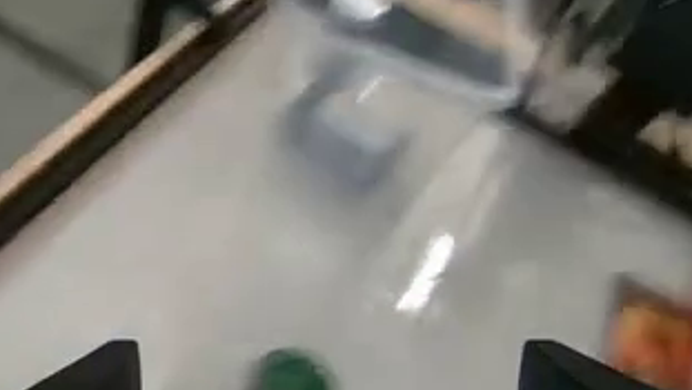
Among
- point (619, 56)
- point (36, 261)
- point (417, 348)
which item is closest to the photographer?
point (36, 261)

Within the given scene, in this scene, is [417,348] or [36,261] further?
[417,348]

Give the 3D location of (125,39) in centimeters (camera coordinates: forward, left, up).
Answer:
(195.9, 60.7, 42.6)

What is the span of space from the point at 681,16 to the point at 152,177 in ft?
1.563

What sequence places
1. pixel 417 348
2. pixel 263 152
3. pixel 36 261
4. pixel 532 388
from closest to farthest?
pixel 532 388
pixel 36 261
pixel 417 348
pixel 263 152

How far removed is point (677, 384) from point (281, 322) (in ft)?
1.087

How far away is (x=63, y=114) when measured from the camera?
66.89 inches

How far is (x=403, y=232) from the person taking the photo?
2.018ft

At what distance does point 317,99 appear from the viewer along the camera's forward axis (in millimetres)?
607

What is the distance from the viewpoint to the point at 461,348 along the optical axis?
553 mm

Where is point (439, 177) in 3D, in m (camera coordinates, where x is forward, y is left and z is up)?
(0.679, -0.084, 0.015)

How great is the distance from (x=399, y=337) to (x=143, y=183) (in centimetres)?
22.8

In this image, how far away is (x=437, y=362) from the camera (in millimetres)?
536

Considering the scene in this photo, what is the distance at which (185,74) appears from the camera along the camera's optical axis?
0.644 meters

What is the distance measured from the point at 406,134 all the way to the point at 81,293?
0.308 metres

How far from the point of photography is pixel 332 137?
61.3cm

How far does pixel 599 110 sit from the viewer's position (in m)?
0.767

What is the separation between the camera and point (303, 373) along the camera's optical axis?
14.31 inches

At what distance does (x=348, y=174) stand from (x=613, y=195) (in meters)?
0.294

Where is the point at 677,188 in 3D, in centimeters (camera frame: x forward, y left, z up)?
(76.5, -33.2, 0.5)

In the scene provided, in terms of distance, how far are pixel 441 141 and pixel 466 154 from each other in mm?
27

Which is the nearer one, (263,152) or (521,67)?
(521,67)

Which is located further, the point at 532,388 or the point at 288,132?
the point at 288,132
